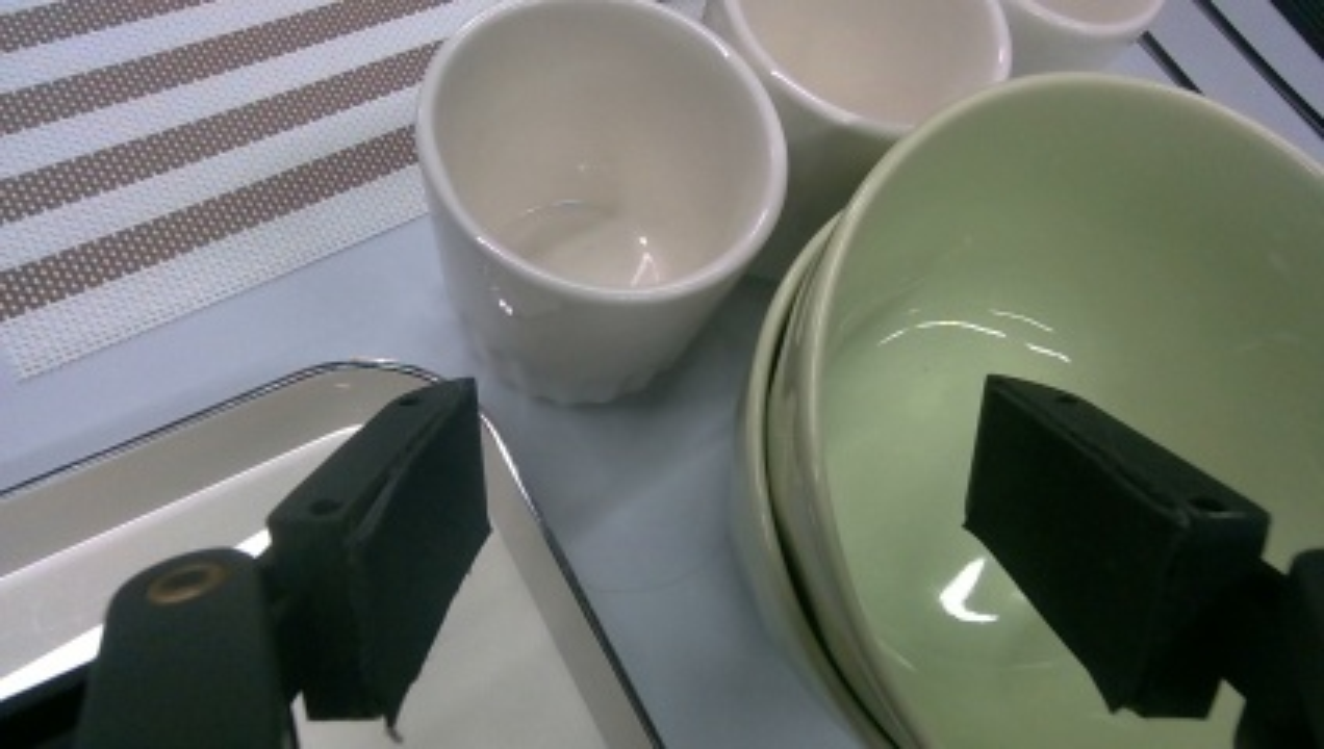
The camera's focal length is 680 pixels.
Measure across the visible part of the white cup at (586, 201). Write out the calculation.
Real span ≈ 5.8 cm
Edge pixels: (429, 201), (779, 201)
Span in pixels = 779 − 429 = 350 px
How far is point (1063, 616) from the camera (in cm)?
7.5
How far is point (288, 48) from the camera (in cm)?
18.1
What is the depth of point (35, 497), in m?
0.119
